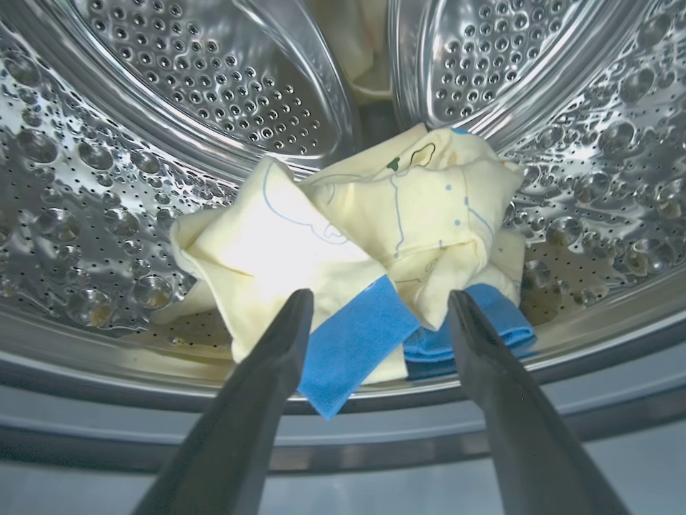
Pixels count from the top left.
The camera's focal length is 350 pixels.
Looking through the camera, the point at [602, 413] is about 12 centimetres away.
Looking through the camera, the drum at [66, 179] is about 26 centimetres away.
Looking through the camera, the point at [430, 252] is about 20 centimetres away.
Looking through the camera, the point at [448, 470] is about 14 centimetres away.
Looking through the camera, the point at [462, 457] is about 14 centimetres away.
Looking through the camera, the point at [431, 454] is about 15 centimetres away.
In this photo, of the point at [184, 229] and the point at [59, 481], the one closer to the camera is the point at [59, 481].
